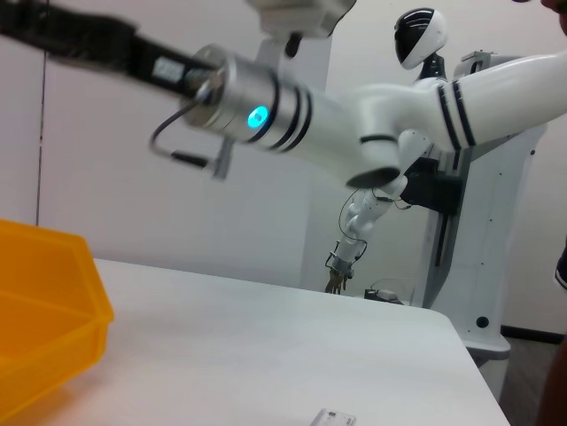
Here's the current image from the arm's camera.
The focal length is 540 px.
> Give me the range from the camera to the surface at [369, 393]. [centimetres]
49.3 centimetres, roughly.
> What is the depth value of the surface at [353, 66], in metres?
I'd estimate 2.510 metres.
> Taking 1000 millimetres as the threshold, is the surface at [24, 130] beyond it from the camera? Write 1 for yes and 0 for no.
0
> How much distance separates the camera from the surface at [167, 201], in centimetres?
The depth is 79.7 centimetres.
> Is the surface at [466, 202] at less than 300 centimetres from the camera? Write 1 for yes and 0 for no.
1
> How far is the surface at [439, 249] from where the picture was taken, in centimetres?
About 198.6 centimetres.
